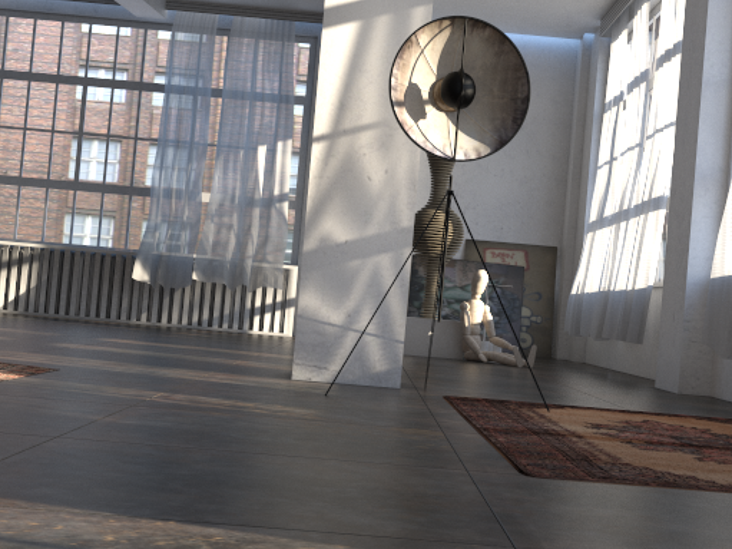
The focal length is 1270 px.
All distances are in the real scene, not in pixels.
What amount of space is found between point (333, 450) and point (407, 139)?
11.5 feet

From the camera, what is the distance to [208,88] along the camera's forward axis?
15.6 meters

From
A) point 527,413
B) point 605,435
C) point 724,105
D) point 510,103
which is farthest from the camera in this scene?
point 724,105

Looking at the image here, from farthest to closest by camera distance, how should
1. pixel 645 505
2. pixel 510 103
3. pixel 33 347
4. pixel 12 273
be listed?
pixel 12 273 > pixel 33 347 > pixel 510 103 > pixel 645 505

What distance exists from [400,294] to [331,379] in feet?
1.92

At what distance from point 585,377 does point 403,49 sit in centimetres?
480

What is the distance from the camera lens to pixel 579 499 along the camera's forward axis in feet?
9.89

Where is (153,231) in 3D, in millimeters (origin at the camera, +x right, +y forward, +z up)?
(-2538, 15282, 515)

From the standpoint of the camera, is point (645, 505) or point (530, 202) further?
point (530, 202)

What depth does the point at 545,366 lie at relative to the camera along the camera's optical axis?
1236 cm

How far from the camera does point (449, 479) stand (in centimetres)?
319

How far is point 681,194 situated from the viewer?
930 centimetres

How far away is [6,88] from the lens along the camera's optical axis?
1581 cm

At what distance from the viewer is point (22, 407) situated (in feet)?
13.5

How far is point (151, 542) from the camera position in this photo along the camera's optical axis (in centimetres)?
209

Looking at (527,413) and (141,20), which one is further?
(141,20)

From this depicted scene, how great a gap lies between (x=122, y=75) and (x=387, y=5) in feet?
31.2

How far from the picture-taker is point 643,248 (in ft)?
35.6

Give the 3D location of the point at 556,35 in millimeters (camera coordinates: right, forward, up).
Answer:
(2346, 15566, 2948)

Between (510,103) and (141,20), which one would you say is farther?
(141,20)

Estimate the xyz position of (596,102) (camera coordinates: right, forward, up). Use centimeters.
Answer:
(271, 1486, 202)

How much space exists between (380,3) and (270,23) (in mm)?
8981

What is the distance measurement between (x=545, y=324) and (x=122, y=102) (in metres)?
5.90
